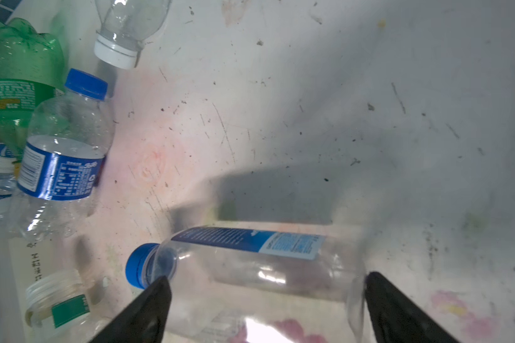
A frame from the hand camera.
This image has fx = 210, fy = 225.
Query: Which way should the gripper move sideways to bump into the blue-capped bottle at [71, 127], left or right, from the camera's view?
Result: left
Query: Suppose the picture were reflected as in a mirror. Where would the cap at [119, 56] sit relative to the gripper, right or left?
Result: right
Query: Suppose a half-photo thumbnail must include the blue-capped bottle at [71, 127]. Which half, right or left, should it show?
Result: left
